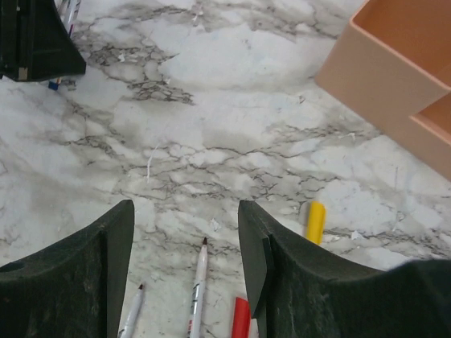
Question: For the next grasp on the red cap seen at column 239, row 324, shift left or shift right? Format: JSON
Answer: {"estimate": "right"}

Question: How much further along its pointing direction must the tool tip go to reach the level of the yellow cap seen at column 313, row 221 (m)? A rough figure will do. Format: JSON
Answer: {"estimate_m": 0.05}

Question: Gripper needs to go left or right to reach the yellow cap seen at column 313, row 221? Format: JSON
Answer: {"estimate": "right"}

